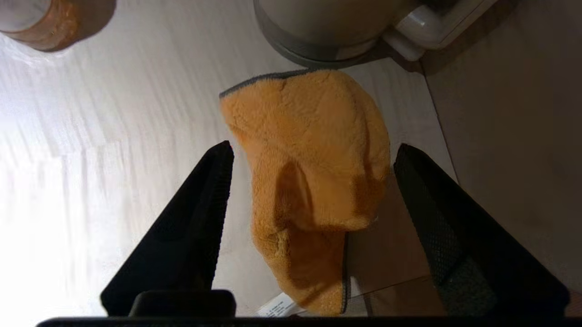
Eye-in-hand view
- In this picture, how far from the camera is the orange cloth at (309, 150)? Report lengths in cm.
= 19
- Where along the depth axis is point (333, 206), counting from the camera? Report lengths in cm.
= 19
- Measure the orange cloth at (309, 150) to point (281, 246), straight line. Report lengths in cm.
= 7
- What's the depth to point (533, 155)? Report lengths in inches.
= 7
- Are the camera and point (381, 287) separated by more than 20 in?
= no
